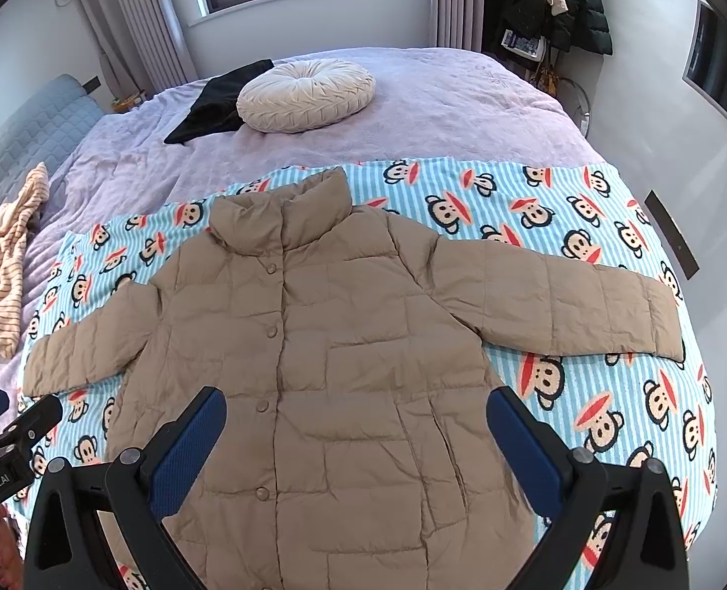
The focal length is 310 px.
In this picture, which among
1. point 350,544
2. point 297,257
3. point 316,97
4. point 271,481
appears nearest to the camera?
point 350,544

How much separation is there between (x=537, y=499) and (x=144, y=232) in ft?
2.37

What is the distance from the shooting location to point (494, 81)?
760 mm

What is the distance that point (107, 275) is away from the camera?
484 mm

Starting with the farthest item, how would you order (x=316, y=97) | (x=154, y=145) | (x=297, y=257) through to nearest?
(x=154, y=145) → (x=316, y=97) → (x=297, y=257)

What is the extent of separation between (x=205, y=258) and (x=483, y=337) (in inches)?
16.67

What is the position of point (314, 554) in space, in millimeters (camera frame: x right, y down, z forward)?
(-48, 263, 228)

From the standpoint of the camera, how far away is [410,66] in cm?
86.8

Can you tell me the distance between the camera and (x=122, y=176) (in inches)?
28.91

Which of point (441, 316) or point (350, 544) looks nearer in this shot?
point (350, 544)

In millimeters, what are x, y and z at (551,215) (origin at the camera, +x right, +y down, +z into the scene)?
(331, -141, 457)

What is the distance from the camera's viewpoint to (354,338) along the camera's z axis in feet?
1.22

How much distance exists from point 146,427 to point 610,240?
31.06 inches

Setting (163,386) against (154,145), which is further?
(154,145)

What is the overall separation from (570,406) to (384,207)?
1.370 ft

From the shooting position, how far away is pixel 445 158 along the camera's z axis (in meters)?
0.55

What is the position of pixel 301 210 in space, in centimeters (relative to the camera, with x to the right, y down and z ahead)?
(-9.0, -12.5, 43.8)

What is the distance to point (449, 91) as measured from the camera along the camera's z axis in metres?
0.74

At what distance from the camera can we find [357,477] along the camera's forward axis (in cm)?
27.5

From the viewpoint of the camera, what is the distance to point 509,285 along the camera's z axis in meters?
0.39

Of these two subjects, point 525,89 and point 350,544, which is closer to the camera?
point 350,544

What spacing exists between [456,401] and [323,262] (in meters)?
0.26

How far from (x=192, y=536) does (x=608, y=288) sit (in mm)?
657
